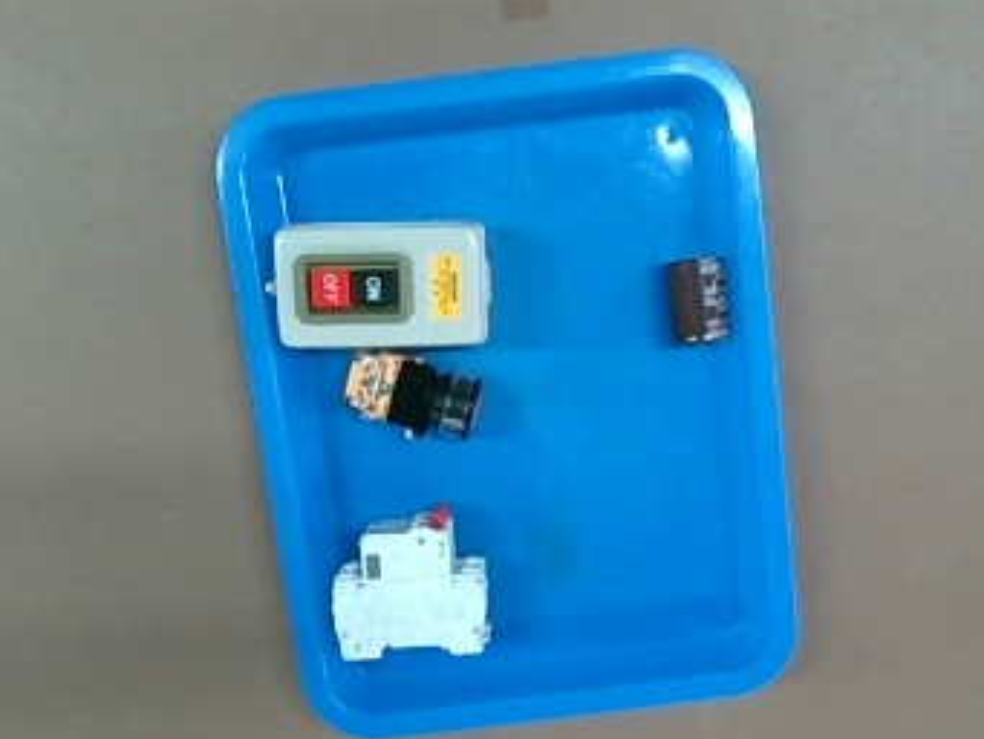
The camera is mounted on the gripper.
[INFO] the blue tray near x=616, y=483 measured width: 26 centimeters
